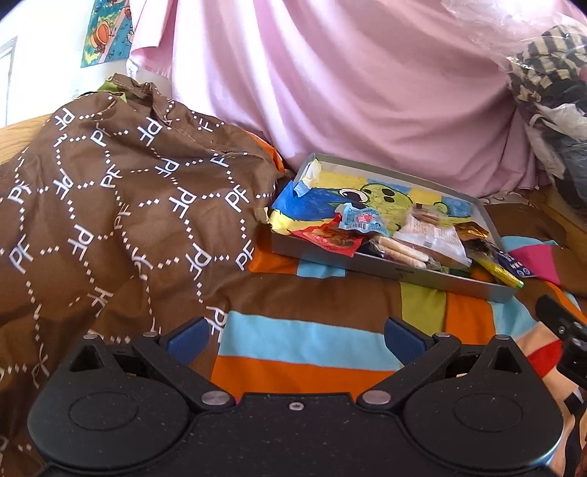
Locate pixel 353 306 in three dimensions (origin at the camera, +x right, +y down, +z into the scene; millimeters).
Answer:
(65, 60, 303)

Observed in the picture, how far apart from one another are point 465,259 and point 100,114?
1.638 feet

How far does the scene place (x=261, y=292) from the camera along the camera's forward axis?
0.308 metres

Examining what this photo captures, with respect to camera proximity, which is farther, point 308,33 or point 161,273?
point 308,33

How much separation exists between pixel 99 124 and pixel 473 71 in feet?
2.307

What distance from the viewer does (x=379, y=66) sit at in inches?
16.99

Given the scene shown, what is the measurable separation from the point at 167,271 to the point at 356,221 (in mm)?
231

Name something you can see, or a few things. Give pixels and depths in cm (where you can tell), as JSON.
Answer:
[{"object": "light blue packet", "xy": [361, 219], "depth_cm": 34.8}, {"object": "gold packet", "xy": [471, 230], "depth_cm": 34.4}, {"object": "red packet", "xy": [326, 239]}, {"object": "grey shallow box", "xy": [399, 273], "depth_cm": 31.6}]

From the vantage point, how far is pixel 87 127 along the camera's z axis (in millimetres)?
248

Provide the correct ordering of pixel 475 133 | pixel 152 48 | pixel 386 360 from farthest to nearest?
1. pixel 475 133
2. pixel 152 48
3. pixel 386 360

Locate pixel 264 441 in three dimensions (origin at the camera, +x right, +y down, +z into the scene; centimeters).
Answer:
(-0.7, 3.9, 4.7)

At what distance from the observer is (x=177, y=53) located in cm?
38.6

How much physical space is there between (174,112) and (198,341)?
355mm

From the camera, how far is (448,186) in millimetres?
506

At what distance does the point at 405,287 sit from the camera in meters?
0.322

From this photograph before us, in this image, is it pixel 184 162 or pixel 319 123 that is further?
pixel 319 123

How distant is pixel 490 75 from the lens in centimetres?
40.5

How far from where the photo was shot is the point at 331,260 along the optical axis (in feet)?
1.089
